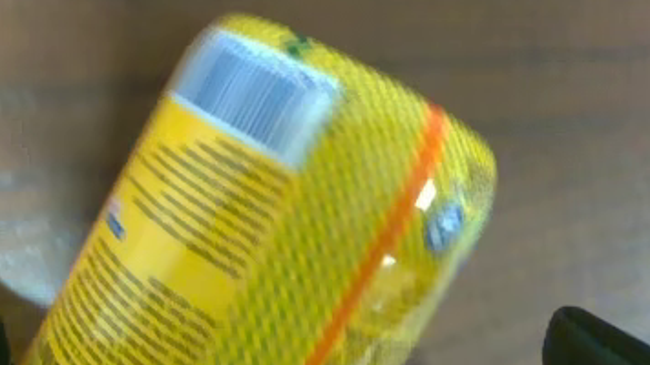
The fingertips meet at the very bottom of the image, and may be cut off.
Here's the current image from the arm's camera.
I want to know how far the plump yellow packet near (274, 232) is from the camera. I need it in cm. 7.8 centimeters
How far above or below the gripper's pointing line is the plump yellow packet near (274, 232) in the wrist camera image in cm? up by 2.7 centimeters
